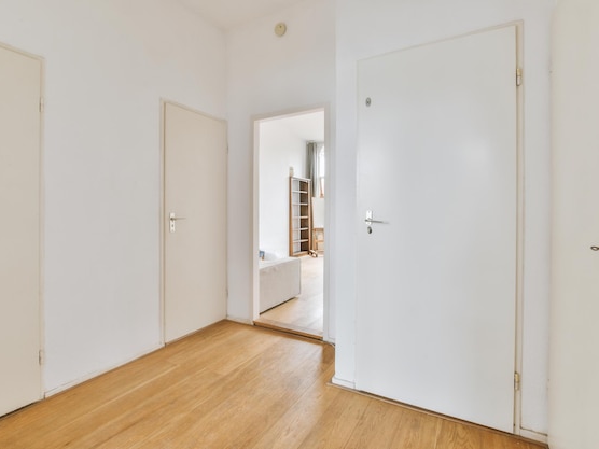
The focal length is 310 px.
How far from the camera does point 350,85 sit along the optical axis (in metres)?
2.06

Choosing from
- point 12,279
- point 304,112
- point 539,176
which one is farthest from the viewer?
point 304,112

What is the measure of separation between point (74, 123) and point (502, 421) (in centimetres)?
310

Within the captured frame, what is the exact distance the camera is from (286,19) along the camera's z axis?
9.76 ft

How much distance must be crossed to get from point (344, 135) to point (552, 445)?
1.95 meters

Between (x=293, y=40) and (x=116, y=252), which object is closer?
(x=116, y=252)

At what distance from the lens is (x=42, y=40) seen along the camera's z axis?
1985 mm

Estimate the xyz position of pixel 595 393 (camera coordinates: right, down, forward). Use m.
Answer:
(0.96, 0.55, 0.99)

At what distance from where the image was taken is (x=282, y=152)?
7131 millimetres

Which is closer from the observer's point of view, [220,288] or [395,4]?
[395,4]

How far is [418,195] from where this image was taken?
1798 millimetres

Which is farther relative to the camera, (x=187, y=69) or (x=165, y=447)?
(x=187, y=69)

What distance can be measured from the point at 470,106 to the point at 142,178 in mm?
2384

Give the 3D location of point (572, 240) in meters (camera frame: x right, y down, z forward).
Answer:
(1.08, 0.06, 1.21)

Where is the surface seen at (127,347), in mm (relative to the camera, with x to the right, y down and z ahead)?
(-1334, 957, 2487)

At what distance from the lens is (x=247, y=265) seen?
3279mm

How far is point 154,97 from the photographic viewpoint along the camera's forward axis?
2.66 m

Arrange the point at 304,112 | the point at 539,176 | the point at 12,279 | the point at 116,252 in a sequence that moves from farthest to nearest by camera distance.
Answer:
1. the point at 304,112
2. the point at 116,252
3. the point at 12,279
4. the point at 539,176

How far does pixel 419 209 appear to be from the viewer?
1798 millimetres

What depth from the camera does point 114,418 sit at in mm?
1801

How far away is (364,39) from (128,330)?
2706mm

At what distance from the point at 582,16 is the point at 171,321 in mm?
3185

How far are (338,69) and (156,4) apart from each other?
1759 mm
